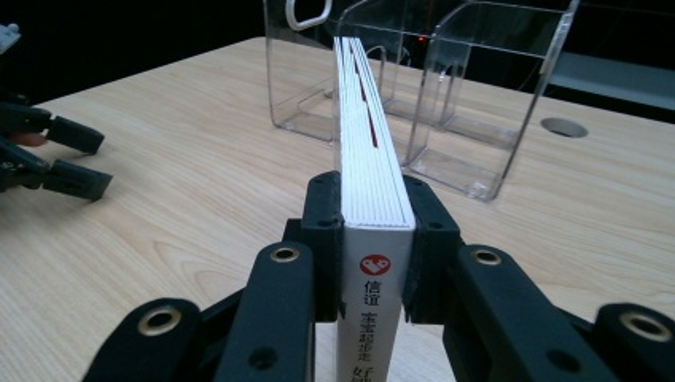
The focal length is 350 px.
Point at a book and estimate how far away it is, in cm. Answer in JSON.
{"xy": [370, 159], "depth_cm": 10.0}
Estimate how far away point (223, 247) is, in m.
0.24
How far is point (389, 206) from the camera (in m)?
0.08
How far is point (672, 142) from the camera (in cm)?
37.6
